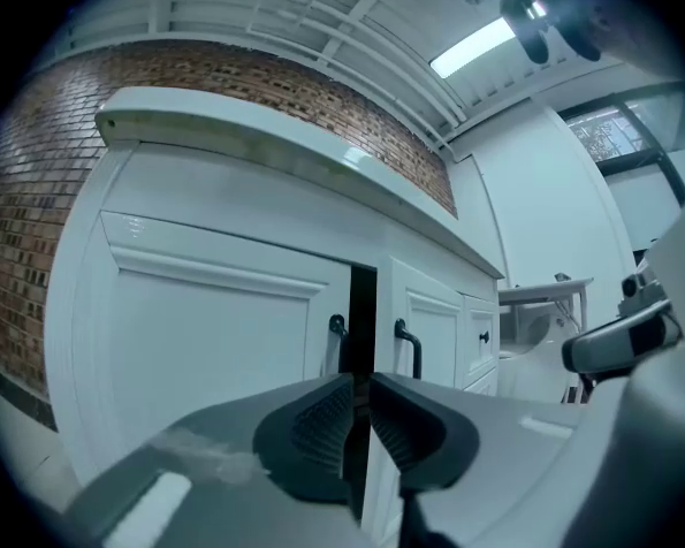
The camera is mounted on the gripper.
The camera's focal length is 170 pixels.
pixel (328, 123) behind pixel (286, 321) (depth): 695 millimetres.
estimated depth of pixel (316, 357): 164 millimetres.
direct distance pixel (316, 357)–pixel (504, 272): 1562 millimetres.
excess range of pixel (504, 272) relative to pixel (309, 327): 874 millimetres.
